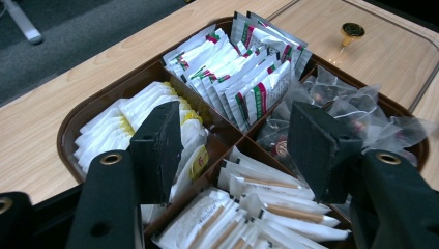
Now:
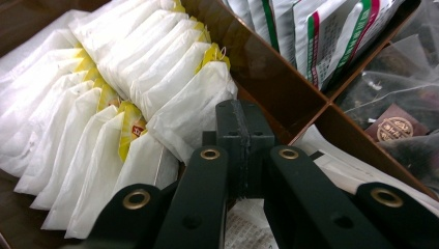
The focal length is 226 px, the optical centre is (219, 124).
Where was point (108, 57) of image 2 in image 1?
[137, 120]
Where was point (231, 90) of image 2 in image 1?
[202, 134]
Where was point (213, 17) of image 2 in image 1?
[190, 96]
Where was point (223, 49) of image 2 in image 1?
[197, 112]
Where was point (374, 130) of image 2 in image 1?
[274, 148]
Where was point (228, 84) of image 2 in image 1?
[200, 131]
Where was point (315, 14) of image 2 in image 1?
[238, 93]
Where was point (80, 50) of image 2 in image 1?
[122, 117]
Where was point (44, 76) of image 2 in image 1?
[106, 130]
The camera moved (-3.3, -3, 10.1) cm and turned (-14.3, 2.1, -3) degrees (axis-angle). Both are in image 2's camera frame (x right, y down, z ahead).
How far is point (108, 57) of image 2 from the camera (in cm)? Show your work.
Match in image 1: (137, 120)
Lens distortion: small
Corrected for the turn = (137, 120) rotated by (14.3, -2.1, 3) degrees = (126, 57)
Disparity in x = 126 − 108 = 18 px
Pixels from centre = 126 − 219 = -93 px
Depth = (focal length × move right − pixels from centre × move ahead) ÷ disparity = (226 × (-3.3) − (-93) × 10.1) ÷ 18 = (-745.8 − (-939.3)) ÷ 18 = 193.5 ÷ 18 = 10.8 cm
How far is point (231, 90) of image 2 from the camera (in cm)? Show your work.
Match in image 1: (202, 134)
Lens distortion: small
Corrected for the turn = (202, 134) rotated by (14.3, -2.1, 3) degrees = (194, 76)
Disparity in x = 194 − 231 = -37 px
Pixels from centre = 194 − 219 = -25 px
Depth = (focal length × move right − pixels from centre × move ahead) ÷ disparity = (226 × (-3.3) − (-25) × 10.1) ÷ (-37) = (-745.8 − (-252.5)) ÷ (-37) = -493.3 ÷ (-37) = 13.3 cm
